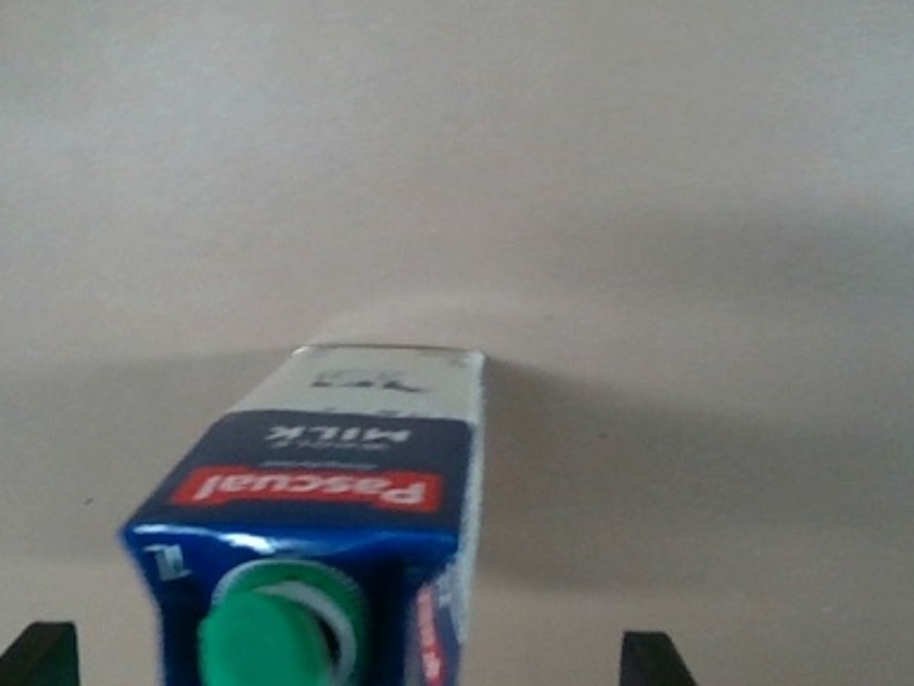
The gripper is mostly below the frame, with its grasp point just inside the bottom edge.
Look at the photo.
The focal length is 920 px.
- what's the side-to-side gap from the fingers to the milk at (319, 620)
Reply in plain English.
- 0.7 centimeters to the left or so.
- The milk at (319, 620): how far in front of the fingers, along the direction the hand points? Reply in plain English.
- 1.2 centimeters along the approach axis.
